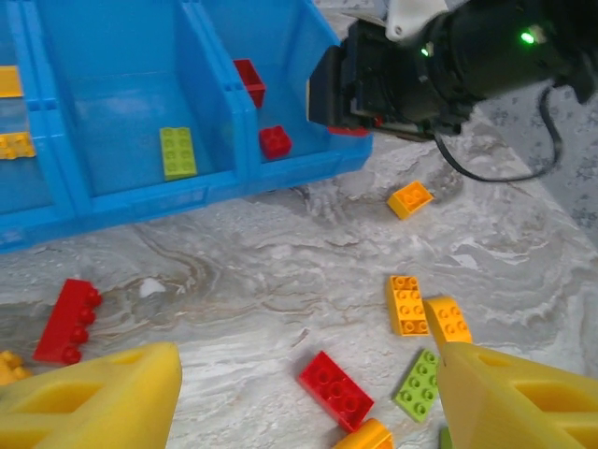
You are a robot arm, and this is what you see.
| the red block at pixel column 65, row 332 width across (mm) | 28 |
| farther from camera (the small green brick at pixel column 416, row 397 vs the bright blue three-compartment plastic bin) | bright blue three-compartment plastic bin |
